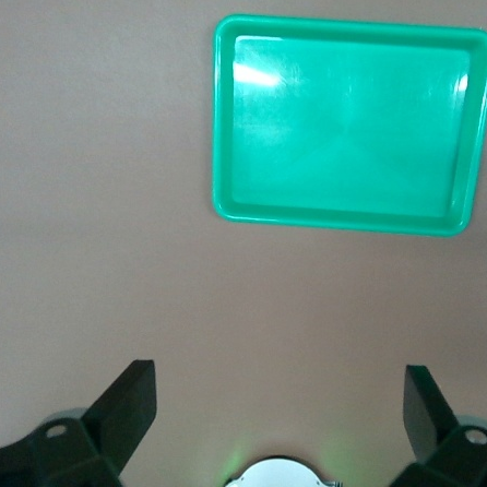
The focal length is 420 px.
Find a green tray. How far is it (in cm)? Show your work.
Location: (353, 215)
Opposite edges: (212, 117), (484, 134)
Size in the image = √((484 − 212)² + (134 − 117)²) = 273 px
Real size ≈ 33.8 cm
Distance = focal length × real size ÷ size in the image = 420 × 33.8 ÷ 273 = 52.0 cm
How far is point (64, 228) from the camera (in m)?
0.597
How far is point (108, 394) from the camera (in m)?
0.125
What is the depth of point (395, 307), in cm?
61.6
